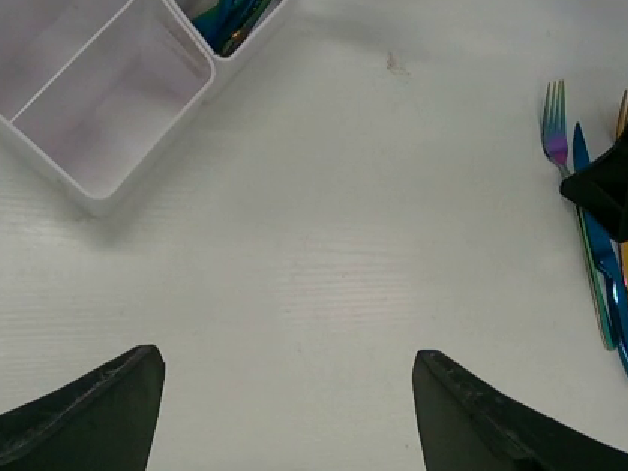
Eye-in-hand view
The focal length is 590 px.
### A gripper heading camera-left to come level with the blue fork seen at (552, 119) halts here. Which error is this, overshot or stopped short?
Overshot.

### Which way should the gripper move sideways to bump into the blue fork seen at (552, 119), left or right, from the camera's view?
Right.

